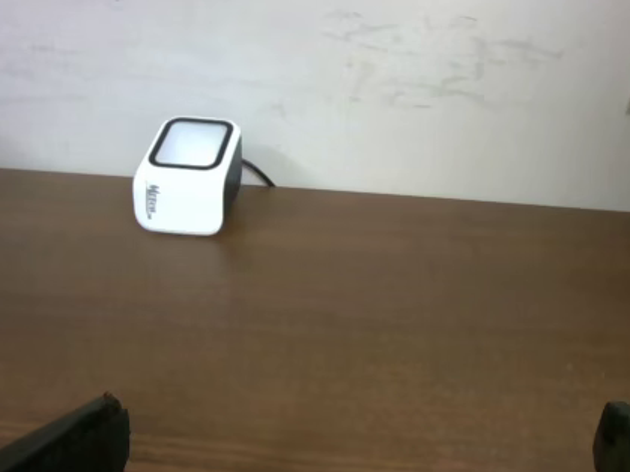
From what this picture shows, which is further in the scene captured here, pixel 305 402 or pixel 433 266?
pixel 433 266

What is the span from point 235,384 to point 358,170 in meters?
0.361

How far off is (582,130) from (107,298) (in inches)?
21.87

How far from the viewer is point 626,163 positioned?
1.932ft

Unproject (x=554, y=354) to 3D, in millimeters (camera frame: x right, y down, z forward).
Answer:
(187, 92, 363)

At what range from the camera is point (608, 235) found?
21.66 inches

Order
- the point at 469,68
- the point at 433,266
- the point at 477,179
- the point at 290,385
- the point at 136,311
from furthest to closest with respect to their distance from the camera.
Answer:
the point at 477,179 → the point at 469,68 → the point at 433,266 → the point at 136,311 → the point at 290,385

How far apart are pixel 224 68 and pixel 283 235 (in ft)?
0.700

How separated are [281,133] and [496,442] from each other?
436 mm

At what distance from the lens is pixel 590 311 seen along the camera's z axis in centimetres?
41.3

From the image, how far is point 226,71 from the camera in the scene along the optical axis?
581 millimetres

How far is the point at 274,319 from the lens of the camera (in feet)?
1.300

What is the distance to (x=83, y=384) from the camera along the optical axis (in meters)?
0.332

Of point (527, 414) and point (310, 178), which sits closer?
point (527, 414)

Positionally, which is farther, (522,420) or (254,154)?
(254,154)

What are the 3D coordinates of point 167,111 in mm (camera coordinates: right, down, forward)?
(-176, -150, 609)

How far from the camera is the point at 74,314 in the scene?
39.7 cm

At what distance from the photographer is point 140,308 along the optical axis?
406mm

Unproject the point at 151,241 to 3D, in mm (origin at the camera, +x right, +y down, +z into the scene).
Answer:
(-162, 6, 505)

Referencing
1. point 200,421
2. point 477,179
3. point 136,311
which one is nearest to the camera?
point 200,421

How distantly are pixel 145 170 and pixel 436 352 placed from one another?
0.330 m

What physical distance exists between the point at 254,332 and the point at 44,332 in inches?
6.07

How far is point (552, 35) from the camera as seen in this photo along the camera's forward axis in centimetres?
53.0
